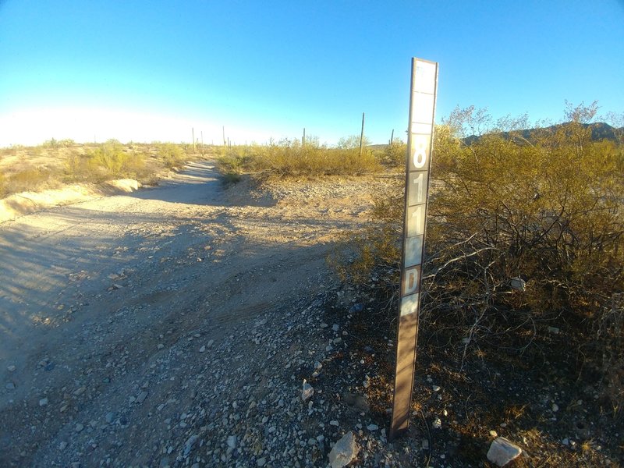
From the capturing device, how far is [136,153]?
28156 mm

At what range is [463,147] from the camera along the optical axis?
3.20 m

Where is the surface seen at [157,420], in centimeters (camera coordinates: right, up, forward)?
(-133, -159, 268)

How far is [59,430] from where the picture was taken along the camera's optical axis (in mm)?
2801

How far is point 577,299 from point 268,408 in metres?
2.69

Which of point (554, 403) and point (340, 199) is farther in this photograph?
point (340, 199)

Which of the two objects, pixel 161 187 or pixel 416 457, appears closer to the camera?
pixel 416 457

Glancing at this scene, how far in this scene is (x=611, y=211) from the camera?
2.54 m

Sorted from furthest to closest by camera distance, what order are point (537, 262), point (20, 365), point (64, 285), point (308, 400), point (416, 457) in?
point (64, 285) → point (20, 365) → point (537, 262) → point (308, 400) → point (416, 457)

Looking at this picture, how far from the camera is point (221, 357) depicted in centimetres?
320

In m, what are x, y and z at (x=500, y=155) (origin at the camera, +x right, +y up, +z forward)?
(1.73, 0.72, 2.88)

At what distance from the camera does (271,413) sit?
7.79 ft

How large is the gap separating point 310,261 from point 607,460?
3.65 meters

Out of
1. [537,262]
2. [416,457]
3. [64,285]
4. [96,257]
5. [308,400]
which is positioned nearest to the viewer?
[416,457]

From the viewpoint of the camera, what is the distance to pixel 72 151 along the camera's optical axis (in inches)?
1161

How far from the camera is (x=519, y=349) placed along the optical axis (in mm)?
2559

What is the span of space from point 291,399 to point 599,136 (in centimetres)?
388

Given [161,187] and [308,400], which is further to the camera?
[161,187]

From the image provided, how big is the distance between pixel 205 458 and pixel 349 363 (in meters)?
1.25

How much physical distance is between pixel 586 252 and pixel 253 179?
13.3m

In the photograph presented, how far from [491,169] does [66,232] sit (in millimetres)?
9704

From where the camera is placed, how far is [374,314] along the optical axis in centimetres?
316

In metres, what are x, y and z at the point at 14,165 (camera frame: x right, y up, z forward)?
(-18.62, 4.27, 19.59)
